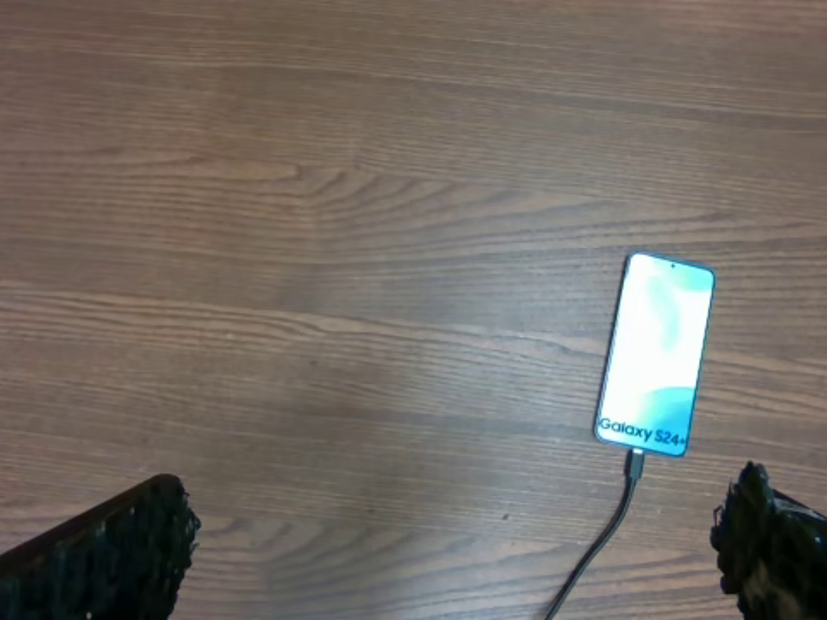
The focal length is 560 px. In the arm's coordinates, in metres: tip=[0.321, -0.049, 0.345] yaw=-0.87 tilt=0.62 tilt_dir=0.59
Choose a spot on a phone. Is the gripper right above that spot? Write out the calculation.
Phone: at (662, 317)
Going straight down, the gripper lands at: (428, 423)
Gap right in the picture: about 0.189 m
Gap up in the picture: about 0.086 m
Picture right, in the arm's axes = (cos(yaw), sin(yaw)) = (cos(-0.87), sin(-0.87)) = (0.645, -0.764)
Picture up, in the arm's axes = (-sin(yaw), cos(yaw)) = (0.764, 0.645)
Move = gap right * picture right + gap up * picture up = 0.189 * (0.645, -0.764) + 0.086 * (0.764, 0.645) = (0.188, -0.089) m
Goal = tip + move = (0.321, -0.049) + (0.188, -0.089) = (0.509, -0.138) m
Length of the move = sqrt(0.188^2 + (-0.089)^2) = 0.208 m
Lined up (within 0.02 m)? 0.208 >= 0.02, so no
